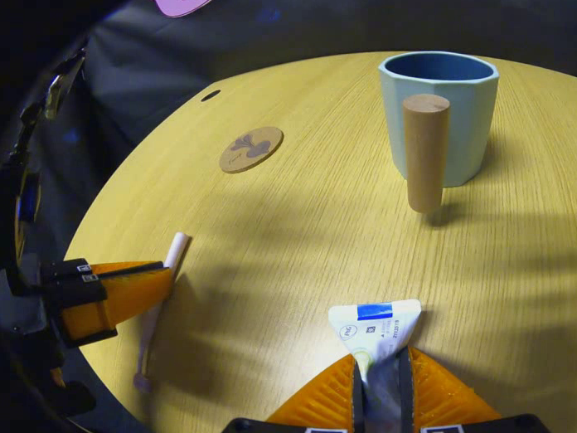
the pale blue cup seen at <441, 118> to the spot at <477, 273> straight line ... 110 millimeters
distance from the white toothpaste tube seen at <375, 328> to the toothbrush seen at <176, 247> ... 213 millimeters
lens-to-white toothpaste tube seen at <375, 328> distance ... 122 millimeters
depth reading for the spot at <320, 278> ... 177 millimeters
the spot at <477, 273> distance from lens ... 129 millimeters
